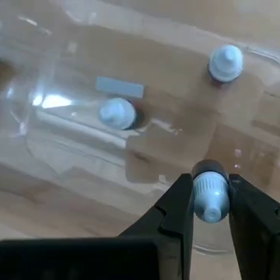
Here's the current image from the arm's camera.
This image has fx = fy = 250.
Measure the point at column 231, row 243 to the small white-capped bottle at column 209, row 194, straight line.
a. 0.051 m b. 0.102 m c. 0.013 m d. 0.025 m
b. 0.102 m
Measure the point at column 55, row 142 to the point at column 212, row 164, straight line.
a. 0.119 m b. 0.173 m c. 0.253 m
a. 0.119 m
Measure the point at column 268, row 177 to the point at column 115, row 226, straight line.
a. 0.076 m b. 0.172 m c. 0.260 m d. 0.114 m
d. 0.114 m
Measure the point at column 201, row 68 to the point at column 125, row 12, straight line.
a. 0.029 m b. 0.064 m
b. 0.064 m
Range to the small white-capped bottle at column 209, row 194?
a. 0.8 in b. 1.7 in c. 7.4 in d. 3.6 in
d. 3.6 in
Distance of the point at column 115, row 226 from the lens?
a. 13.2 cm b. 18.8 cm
b. 18.8 cm
